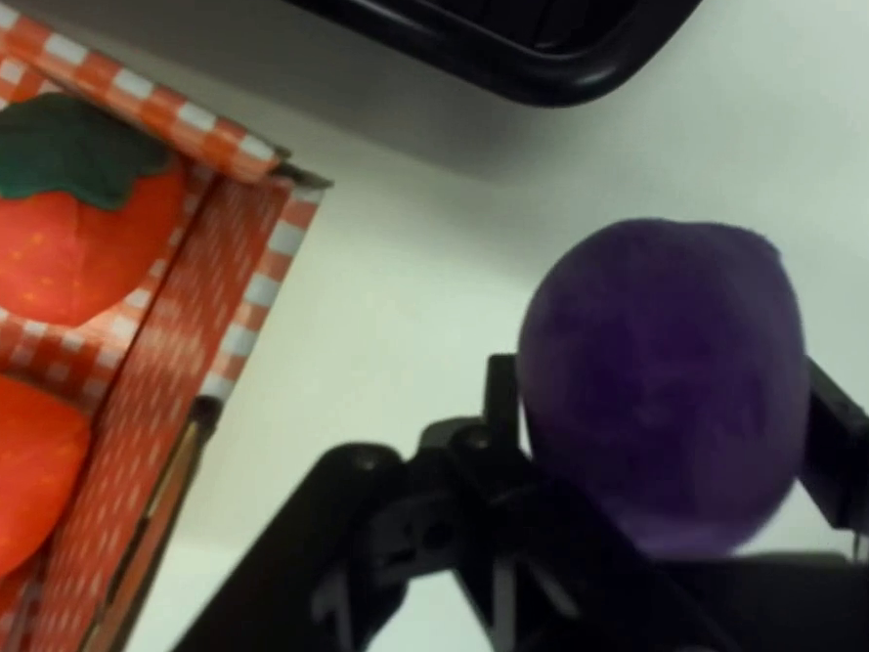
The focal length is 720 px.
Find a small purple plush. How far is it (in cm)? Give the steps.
Position in the image: (664, 290)
Endpoints: (520, 389), (807, 389)
Size in the image = 807 - 520 = 287 px
Real size ≈ 5.2 cm
Distance = focal length · real size / size in the image = 720 · 5.2 / 287 = 13.0 cm
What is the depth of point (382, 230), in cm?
21.9
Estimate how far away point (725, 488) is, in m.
0.120
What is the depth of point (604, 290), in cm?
13.0
